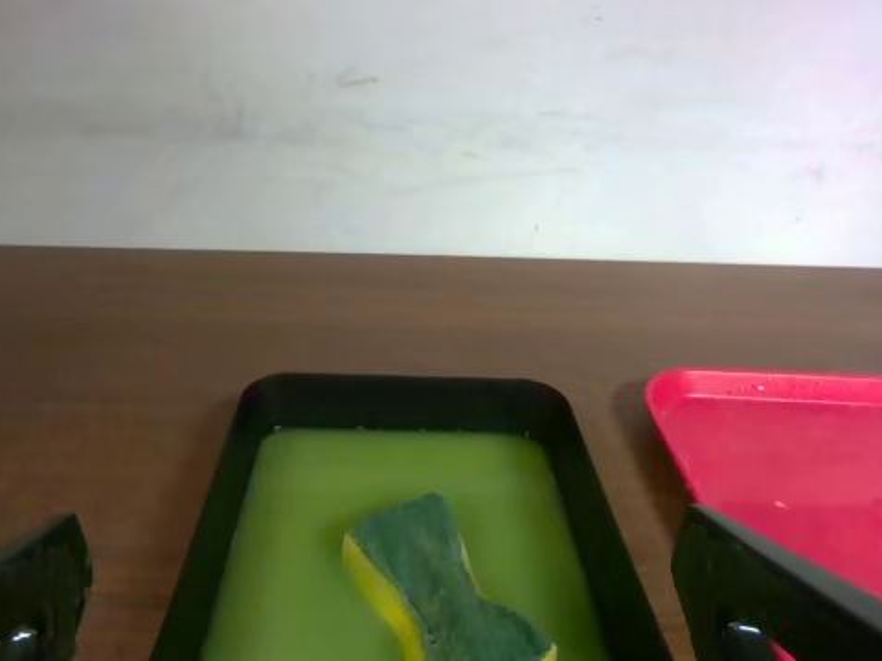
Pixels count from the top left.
In the pointing direction, the distance still to close between the jaws and the green-and-yellow sponge is 119 mm.
In the pointing direction, the distance still to close between the jaws and the red tray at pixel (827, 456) is 227 mm.
With the gripper as reference, the red tray sits to the right.
Getting the TCP in line with the green-and-yellow sponge takes 9 mm to the right and 132 mm down.
